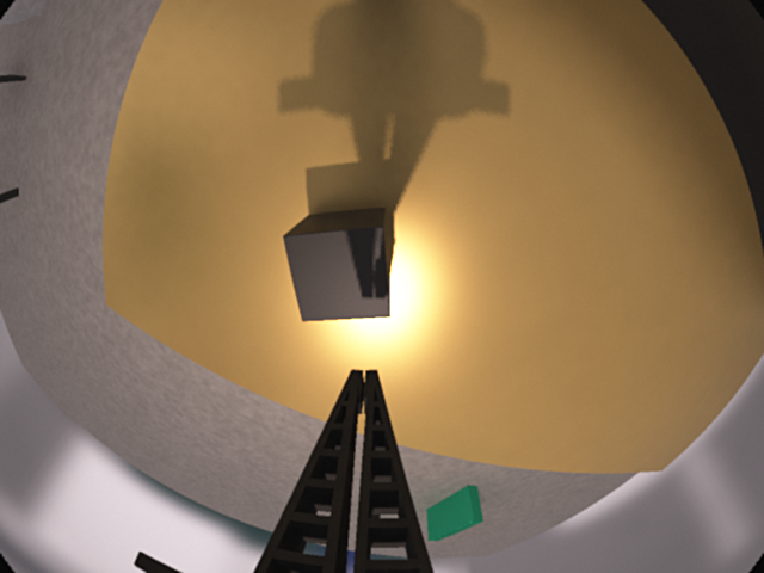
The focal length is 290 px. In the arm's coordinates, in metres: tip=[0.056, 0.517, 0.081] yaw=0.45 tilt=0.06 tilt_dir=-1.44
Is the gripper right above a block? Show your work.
Block: pixel (340, 265)
Going straight down, the gripper lands at: (375, 286)
Offset right in the picture ≈ -0.014 m
Offset up in the picture ≈ 0.039 m
Picture right, in the arm's axes = (cos(yaw), sin(yaw)) = (cos(0.45), sin(0.45)) = (0.900, 0.435)
Picture up, in the arm's axes = (-sin(yaw), cos(yaw)) = (-0.435, 0.900)
Move = offset right × picture right + offset up × picture up = -0.014 × (0.900, 0.435) + 0.039 × (-0.435, 0.900) = (-0.030, 0.029) m
New position = tip + move = (0.056, 0.517) + (-0.030, 0.029) = (0.026, 0.546) m
Length of the move = √((-0.030)² + 0.029²) = 0.042 m
Lined up (within 0.02 m)? 0.042 ≥ 0.02, so no
